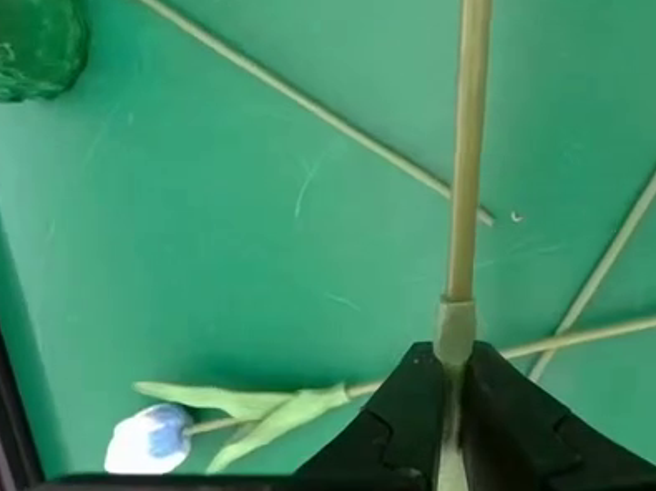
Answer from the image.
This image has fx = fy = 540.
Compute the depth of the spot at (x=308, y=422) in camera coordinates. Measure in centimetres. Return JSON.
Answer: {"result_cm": 27}
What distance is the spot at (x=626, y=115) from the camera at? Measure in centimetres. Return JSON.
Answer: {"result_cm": 19}
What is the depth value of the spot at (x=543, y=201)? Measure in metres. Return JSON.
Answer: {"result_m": 0.21}
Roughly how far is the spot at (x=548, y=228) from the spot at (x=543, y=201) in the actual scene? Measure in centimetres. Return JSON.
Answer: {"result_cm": 1}
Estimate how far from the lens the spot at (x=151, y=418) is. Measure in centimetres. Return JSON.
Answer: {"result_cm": 27}
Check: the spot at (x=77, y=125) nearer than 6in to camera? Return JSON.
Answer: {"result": false}
